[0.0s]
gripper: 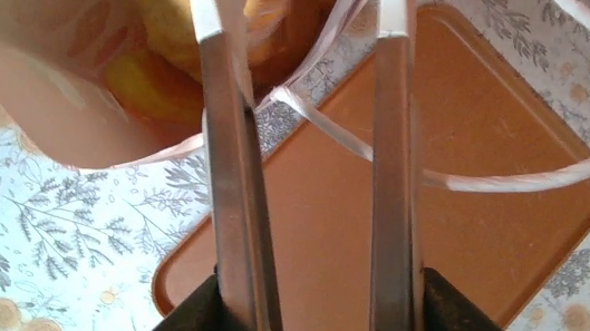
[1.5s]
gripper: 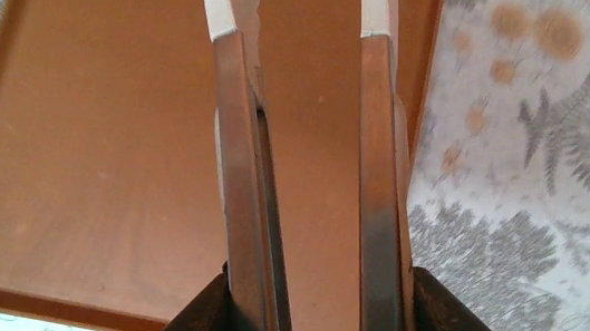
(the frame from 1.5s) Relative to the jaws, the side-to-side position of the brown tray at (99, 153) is 13.4 centimeters to the left.
